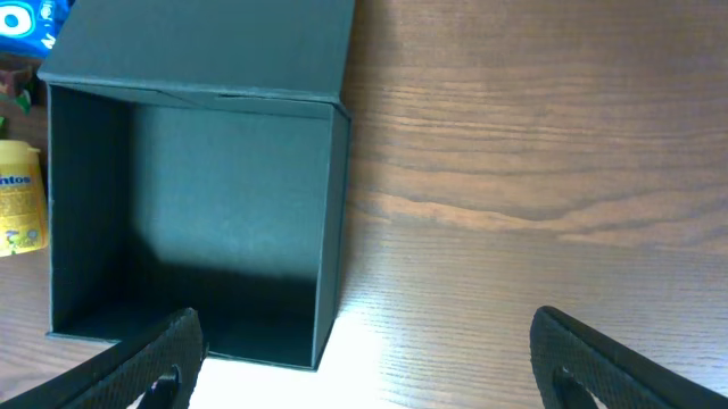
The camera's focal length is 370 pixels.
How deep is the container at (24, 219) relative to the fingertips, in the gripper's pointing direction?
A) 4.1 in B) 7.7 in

B

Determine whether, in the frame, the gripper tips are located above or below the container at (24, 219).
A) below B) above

A

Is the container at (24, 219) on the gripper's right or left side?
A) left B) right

A

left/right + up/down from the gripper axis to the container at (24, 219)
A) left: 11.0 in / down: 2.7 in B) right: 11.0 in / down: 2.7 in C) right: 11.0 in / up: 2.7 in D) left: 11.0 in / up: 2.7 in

A

